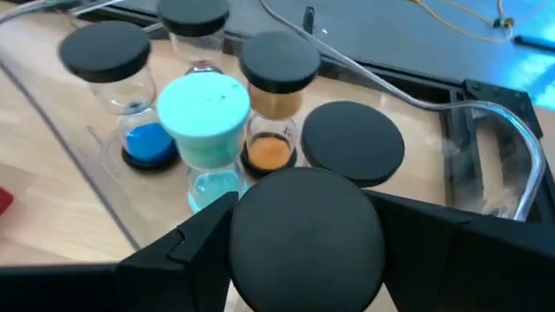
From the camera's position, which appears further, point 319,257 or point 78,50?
point 78,50

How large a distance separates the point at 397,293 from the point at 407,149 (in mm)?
207

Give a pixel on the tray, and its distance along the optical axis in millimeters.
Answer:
(488,140), 253 millimeters

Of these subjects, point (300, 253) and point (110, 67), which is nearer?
point (300, 253)

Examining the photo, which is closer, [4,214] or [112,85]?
[112,85]

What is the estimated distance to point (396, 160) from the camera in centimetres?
12.3

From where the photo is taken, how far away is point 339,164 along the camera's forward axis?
0.393ft

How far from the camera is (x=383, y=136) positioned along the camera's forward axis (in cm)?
13.0

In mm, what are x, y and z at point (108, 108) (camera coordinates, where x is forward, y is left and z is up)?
(176, 104, 29)

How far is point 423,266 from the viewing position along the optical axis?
6.7 cm

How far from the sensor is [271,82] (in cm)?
14.9

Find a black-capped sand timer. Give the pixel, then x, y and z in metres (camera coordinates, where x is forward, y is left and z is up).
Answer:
[307, 230], at (0.080, -0.008, -0.020)

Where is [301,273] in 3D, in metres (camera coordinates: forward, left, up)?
(0.075, -0.006, -0.031)

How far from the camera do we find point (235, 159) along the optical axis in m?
0.16

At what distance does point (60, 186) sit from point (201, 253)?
207 millimetres

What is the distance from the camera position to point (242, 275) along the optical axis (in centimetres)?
7.6

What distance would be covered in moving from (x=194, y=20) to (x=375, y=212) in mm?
154

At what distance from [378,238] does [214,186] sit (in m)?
0.12

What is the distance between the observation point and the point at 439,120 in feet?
0.94
